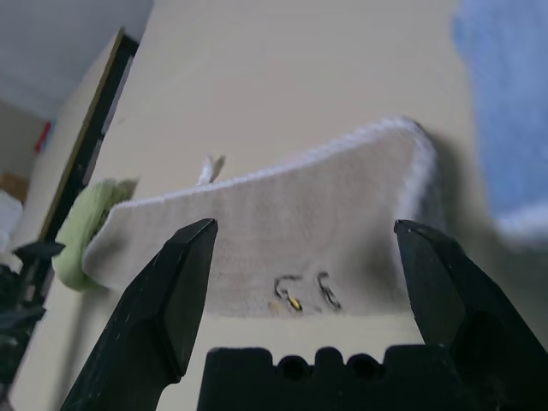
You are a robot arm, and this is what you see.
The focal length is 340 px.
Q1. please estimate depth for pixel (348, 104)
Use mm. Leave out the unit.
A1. 242

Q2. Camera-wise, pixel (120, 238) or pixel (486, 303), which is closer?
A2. pixel (486, 303)

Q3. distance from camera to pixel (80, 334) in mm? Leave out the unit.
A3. 456

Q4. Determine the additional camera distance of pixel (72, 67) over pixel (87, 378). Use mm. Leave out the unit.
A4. 1571

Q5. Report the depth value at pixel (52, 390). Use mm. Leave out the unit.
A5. 450

